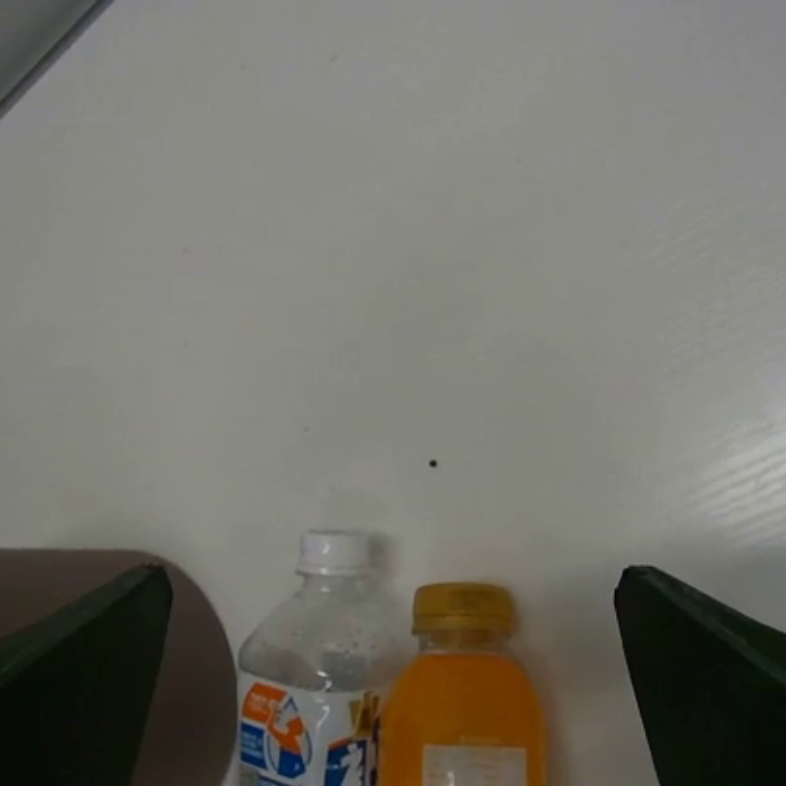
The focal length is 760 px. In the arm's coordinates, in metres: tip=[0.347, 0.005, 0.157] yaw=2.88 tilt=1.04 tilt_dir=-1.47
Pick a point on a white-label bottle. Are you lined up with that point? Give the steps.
White-label bottle: at (309, 754)
Spot straight below the gripper: (621, 555)
Error right in the picture ≈ -0.105 m
Error up in the picture ≈ -0.074 m
Picture right, in the arm's axes = (cos(yaw), sin(yaw)) = (cos(2.88), sin(2.88)) = (-0.966, 0.259)
Picture up, in the arm's axes = (-sin(yaw), cos(yaw)) = (-0.259, -0.966)
Move = error right * picture right + error up * picture up = -0.105 * (-0.966, 0.259) + (-0.074) * (-0.259, -0.966) = (0.121, 0.044) m
Goal = tip + move = (0.347, 0.005) + (0.121, 0.044) = (0.468, 0.049) m
Length of the move = sqrt(0.121^2 + 0.044^2) = 0.129 m
Lined up (within 0.02 m)? 0.129 >= 0.02, so no
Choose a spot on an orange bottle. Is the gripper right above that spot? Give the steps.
Orange bottle: at (463, 761)
Spot straight below the gripper: (621, 555)
Error right in the picture ≈ -0.041 m
Error up in the picture ≈ -0.069 m
Picture right, in the arm's axes = (cos(yaw), sin(yaw)) = (cos(2.88), sin(2.88)) = (-0.966, 0.259)
Picture up, in the arm's axes = (-sin(yaw), cos(yaw)) = (-0.259, -0.966)
Move = error right * picture right + error up * picture up = -0.041 * (-0.966, 0.259) + (-0.069) * (-0.259, -0.966) = (0.057, 0.056) m
Goal = tip + move = (0.347, 0.005) + (0.057, 0.056) = (0.404, 0.061) m
Length of the move = sqrt(0.057^2 + 0.056^2) = 0.080 m
Lined up (within 0.02 m)? 0.080 >= 0.02, so no
